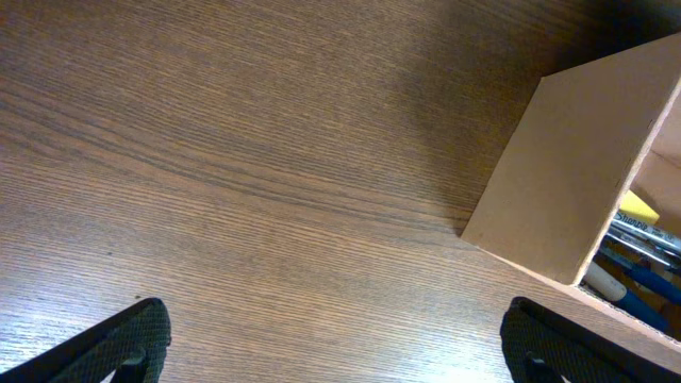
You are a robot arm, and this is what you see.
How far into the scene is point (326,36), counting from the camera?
About 0.228 metres.
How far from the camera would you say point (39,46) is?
About 0.205 metres.
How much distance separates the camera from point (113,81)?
About 0.212 metres.
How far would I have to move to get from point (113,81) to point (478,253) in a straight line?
About 0.272 metres.
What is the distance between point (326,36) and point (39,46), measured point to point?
About 0.173 metres.
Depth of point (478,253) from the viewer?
About 0.256 metres.
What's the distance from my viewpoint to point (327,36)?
About 0.228 metres.
